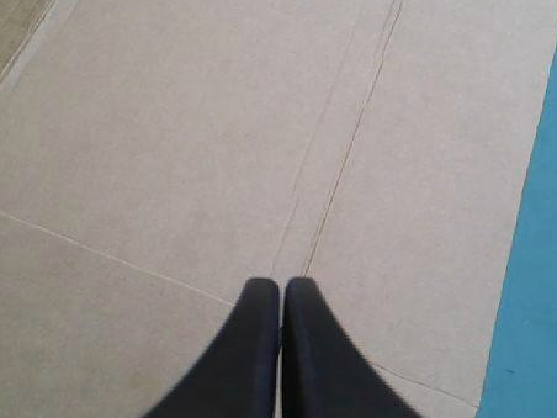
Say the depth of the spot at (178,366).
290 mm

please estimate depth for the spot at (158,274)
301 mm

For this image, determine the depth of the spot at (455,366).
308 mm

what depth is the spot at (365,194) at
328 mm

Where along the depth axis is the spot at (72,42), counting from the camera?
332 mm

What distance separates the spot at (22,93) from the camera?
319 mm

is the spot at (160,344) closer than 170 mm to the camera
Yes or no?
no

